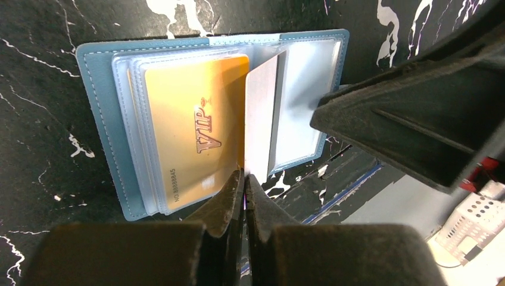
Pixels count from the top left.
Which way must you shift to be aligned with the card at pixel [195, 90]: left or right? Left.
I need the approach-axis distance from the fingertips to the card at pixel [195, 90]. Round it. Around 0.02m.
